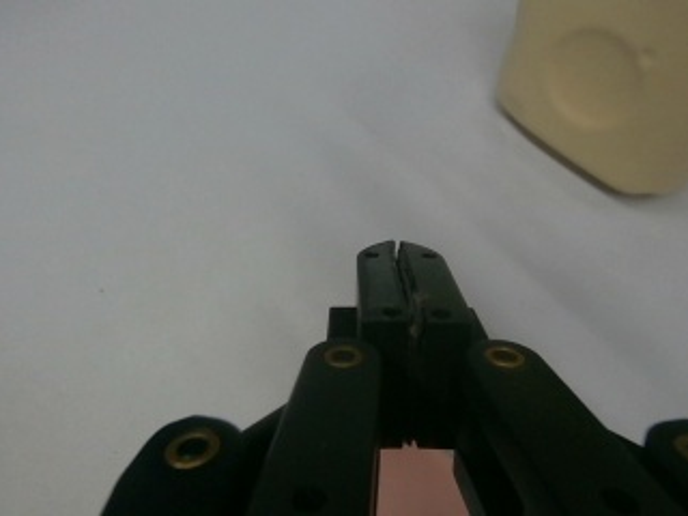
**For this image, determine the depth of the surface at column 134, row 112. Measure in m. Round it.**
It's about 0.20 metres away.

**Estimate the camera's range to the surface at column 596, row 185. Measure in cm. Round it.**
It's about 18 centimetres away.

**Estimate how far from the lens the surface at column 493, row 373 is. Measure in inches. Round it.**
Roughly 3 inches.

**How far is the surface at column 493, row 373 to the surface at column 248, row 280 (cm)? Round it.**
Somewhere around 11 centimetres.

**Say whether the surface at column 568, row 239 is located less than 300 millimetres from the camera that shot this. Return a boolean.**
True

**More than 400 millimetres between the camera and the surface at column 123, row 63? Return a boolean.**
False

